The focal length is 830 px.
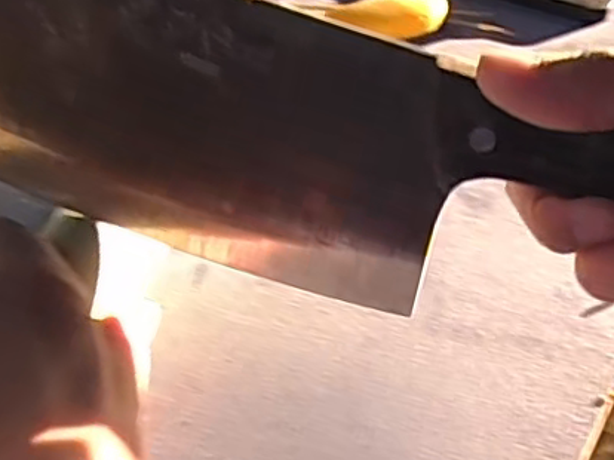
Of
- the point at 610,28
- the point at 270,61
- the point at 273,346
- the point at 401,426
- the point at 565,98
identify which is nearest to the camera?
the point at 565,98

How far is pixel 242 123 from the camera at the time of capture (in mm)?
248

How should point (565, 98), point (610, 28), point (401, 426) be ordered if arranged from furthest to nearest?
1. point (610, 28)
2. point (401, 426)
3. point (565, 98)

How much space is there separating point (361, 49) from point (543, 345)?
0.428 ft

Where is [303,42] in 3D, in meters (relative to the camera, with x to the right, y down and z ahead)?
(-0.001, -0.052, 0.229)

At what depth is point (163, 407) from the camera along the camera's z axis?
274 millimetres

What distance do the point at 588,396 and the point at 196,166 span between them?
0.148m

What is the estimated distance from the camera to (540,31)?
0.496 meters

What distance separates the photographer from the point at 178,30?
24.2 cm

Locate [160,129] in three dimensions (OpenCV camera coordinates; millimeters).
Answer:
(-44, -31, 258)

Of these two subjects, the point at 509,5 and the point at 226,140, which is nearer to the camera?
the point at 226,140

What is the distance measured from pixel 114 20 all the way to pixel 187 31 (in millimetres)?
23

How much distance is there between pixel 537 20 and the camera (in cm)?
50.6

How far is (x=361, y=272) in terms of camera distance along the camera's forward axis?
0.260m

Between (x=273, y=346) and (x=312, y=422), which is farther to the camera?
(x=273, y=346)

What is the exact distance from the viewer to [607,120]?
0.196 metres

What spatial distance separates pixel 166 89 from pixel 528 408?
0.500ft

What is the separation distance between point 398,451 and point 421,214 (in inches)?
2.92

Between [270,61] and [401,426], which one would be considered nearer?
[270,61]

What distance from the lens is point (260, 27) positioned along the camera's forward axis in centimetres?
23.2

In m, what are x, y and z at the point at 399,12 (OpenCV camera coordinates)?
(0.053, -0.125, 0.469)

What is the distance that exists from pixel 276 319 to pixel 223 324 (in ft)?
0.062

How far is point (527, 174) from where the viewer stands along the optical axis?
21.6cm
